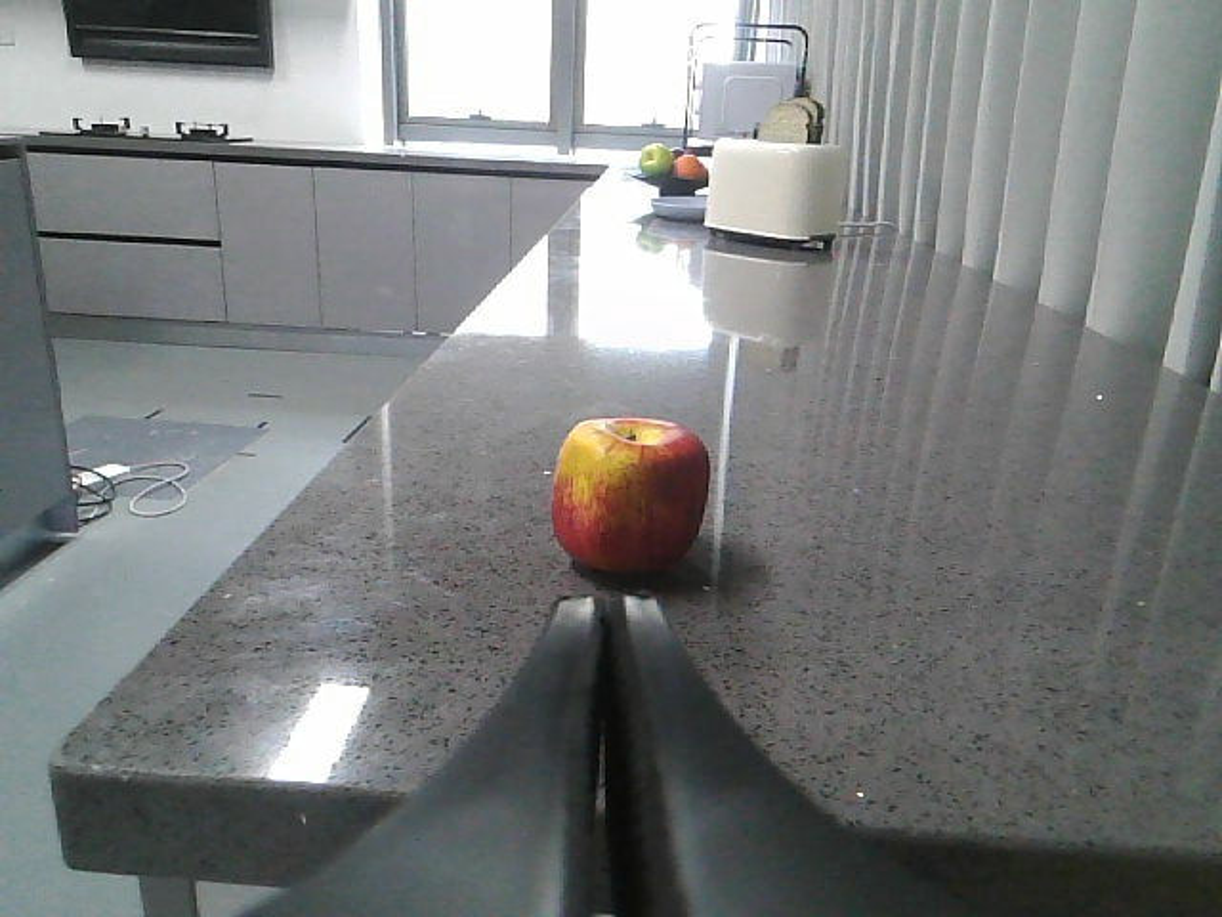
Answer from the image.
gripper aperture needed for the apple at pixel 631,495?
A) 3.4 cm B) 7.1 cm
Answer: B) 7.1 cm
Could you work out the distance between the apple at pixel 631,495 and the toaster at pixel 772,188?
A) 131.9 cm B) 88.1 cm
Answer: A) 131.9 cm
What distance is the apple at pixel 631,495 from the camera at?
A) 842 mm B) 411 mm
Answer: B) 411 mm
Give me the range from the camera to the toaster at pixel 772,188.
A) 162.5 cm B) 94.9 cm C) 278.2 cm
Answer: A) 162.5 cm
